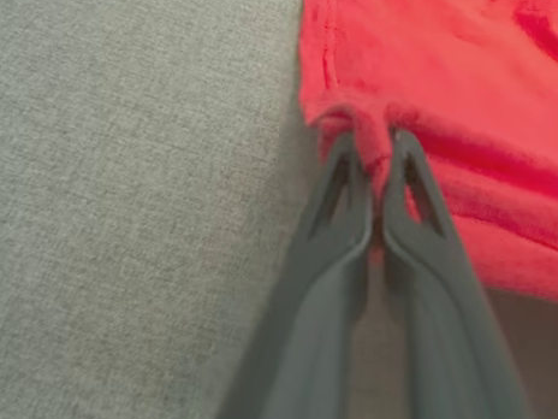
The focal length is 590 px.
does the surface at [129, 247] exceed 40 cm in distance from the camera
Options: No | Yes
No
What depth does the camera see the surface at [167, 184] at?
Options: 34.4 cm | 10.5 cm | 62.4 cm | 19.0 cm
19.0 cm
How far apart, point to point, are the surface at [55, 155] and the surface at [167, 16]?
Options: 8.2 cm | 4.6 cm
8.2 cm
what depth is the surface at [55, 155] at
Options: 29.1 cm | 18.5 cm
18.5 cm
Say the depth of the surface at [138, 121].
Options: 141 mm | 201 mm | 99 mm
201 mm
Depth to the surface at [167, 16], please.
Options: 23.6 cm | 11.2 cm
23.6 cm
